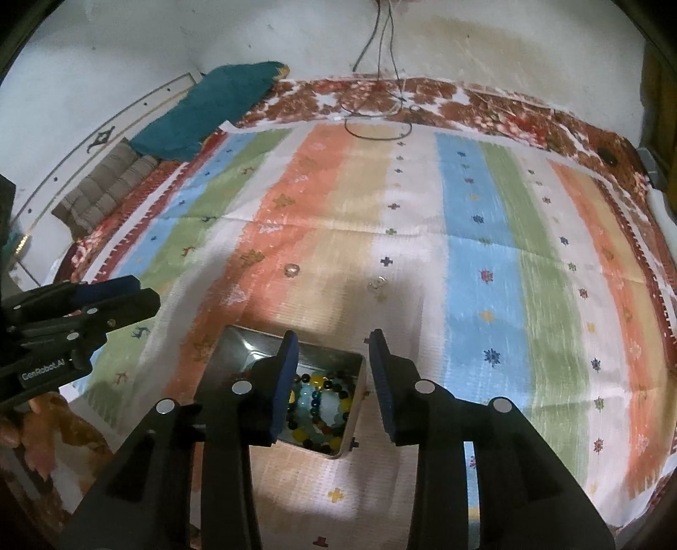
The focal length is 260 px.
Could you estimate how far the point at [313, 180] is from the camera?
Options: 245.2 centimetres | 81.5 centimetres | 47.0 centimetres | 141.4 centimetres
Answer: 47.0 centimetres
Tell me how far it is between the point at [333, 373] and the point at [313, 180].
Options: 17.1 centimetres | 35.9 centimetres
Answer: 35.9 centimetres
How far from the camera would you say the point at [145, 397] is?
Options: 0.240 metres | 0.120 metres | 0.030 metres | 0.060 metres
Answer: 0.240 metres
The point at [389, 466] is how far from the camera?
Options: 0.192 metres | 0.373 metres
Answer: 0.192 metres
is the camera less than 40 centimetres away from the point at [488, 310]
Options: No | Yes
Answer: Yes
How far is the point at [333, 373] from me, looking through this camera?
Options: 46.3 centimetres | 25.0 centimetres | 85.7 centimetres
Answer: 25.0 centimetres
